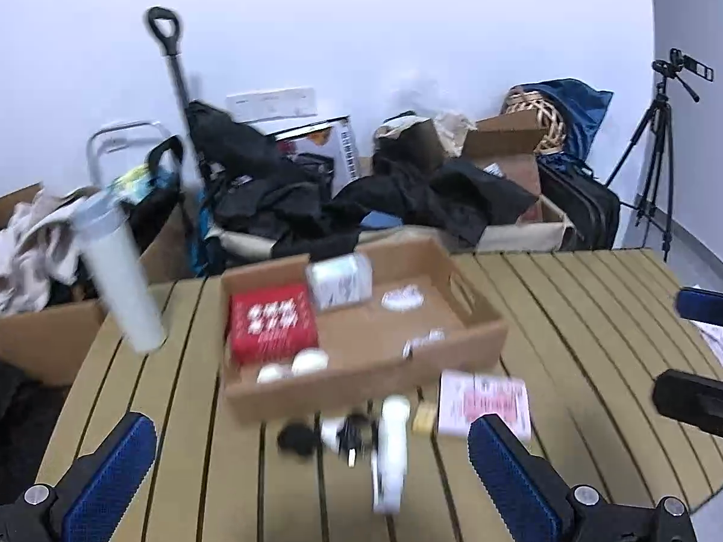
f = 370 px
> How wide is the pale carton @ column 341, row 280, so I know how far to open the claw in mm?
roughly 86 mm
> From the camera, how far is the white tube @ column 391, row 448 in mm?
Around 325 mm.
> Measure how far the plug @ column 313, row 435 and the trolley handle @ column 169, row 57 are from each other. Report lengths in mm.
789 mm or so.
> Please compute the straight-line distance between the shallow cardboard tray @ column 485, row 334 and the red box @ column 273, row 321. Report lengths in mm.
Roughly 254 mm.
